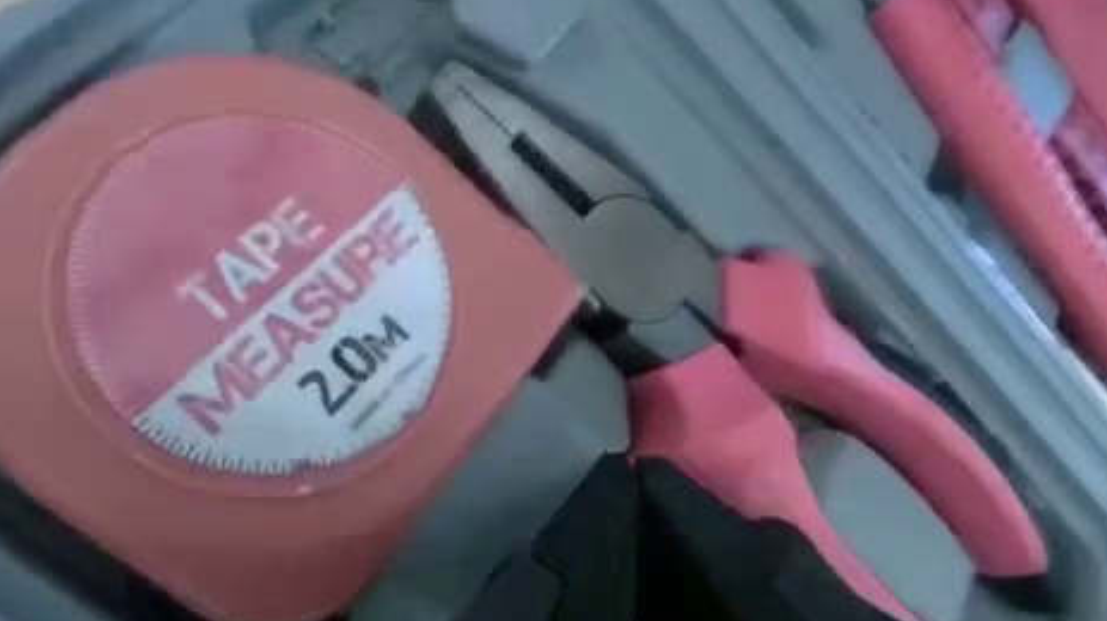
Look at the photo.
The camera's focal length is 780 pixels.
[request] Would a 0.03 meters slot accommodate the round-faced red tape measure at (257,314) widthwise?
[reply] no
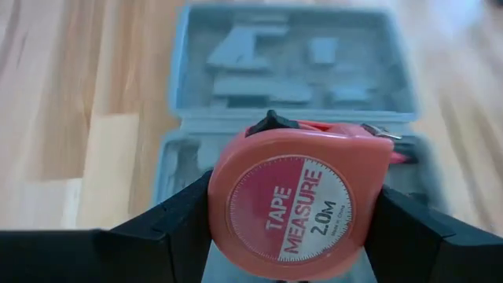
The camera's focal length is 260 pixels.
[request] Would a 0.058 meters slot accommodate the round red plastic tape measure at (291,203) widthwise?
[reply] yes
